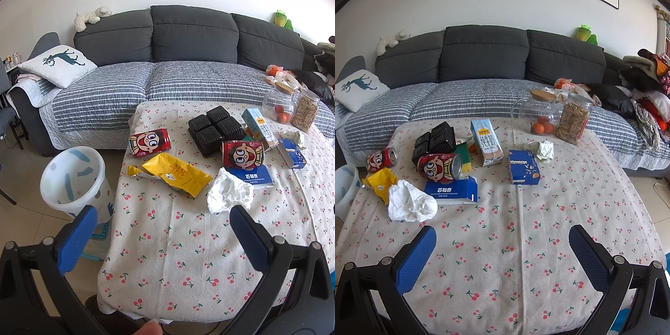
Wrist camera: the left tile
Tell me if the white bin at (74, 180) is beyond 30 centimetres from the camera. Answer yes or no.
Yes.
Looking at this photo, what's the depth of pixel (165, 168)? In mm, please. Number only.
313
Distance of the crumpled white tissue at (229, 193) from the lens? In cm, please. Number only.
25.2
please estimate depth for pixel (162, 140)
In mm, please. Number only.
324
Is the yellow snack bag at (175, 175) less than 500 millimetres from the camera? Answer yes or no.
Yes.
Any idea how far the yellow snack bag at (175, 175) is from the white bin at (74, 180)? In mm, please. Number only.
350
